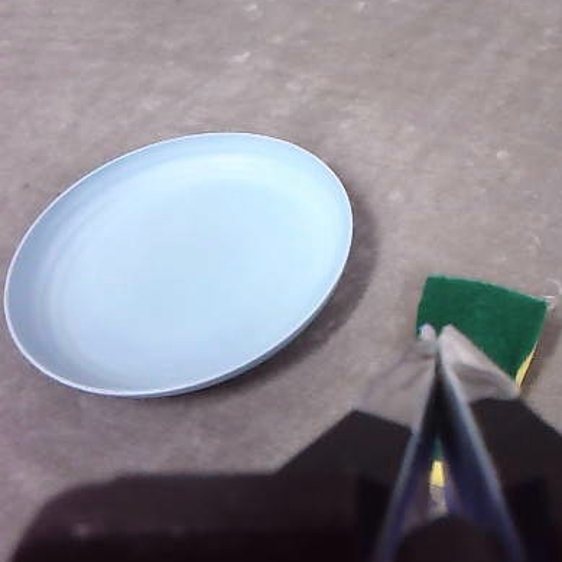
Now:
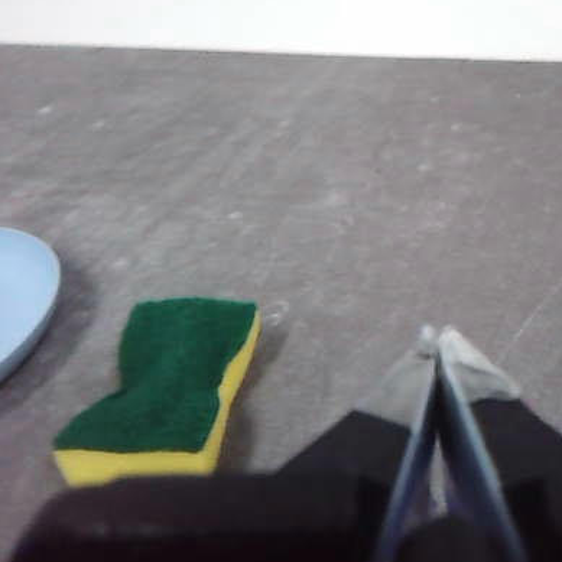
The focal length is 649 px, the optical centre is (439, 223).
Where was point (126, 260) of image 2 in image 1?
[400, 193]
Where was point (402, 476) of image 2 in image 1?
on the gripper
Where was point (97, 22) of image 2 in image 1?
out of view
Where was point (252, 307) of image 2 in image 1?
[541, 305]
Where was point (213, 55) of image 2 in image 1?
out of view
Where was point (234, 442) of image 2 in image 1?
hidden
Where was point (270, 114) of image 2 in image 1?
[534, 16]
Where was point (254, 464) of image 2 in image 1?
hidden
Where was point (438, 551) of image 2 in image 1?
on the gripper
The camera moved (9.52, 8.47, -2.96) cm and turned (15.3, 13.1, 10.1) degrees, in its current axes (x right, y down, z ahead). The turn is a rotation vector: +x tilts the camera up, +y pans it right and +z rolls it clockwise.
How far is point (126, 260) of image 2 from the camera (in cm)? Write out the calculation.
Match in image 1: (400, 193)
Lens distortion: small
Corrected for the turn = (400, 193) rotated by (-15.3, -13.1, -10.1) degrees = (254, 393)
Parallax in y = 393 - 260 = 133 px
Pixels from centre = 393 - 223 = 170 px
Depth = (focal length * move down - pixels from centre * move ahead) / parallax = (649 * 8.47 - 170 * (-2.96)) / 133 = (5497.03 - (-503.2)) / 133 = 6000.23 / 133 = 45.1 cm
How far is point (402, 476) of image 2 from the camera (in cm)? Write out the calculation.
Match in image 1: it moves with the camera, so can't triangulate
Depth by eye ~ 8.5 cm
